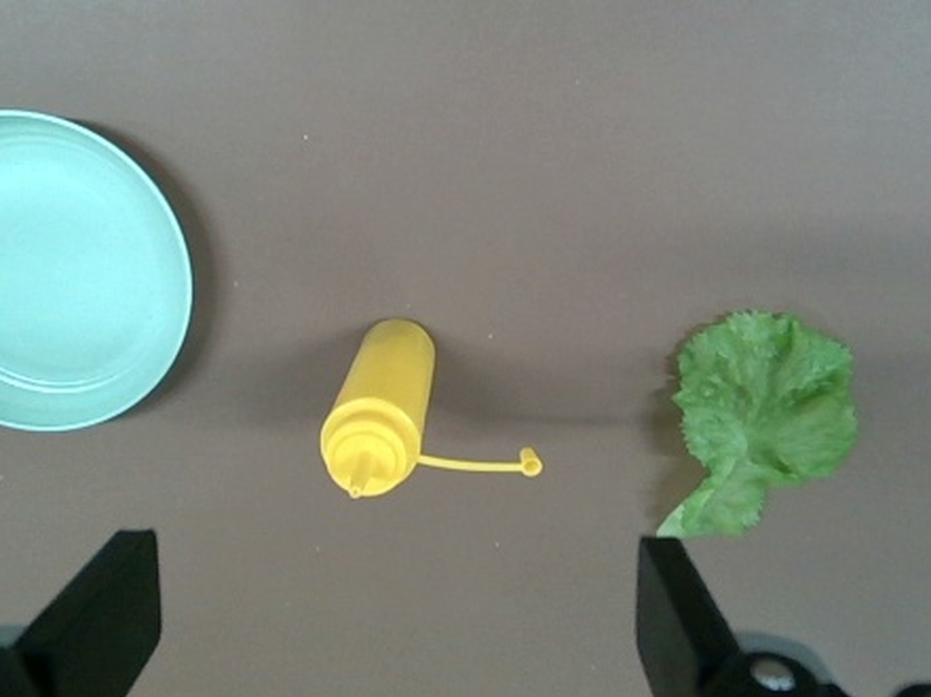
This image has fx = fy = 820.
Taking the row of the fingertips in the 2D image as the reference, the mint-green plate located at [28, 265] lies above it.
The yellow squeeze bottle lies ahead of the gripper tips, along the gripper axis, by 0.21 meters.
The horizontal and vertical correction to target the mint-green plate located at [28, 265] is 0.25 meters to the left and 0.02 meters up.
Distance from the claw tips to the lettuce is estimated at 0.41 meters.
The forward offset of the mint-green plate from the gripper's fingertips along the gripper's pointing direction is 0.34 meters.
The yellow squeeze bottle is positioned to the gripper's left.
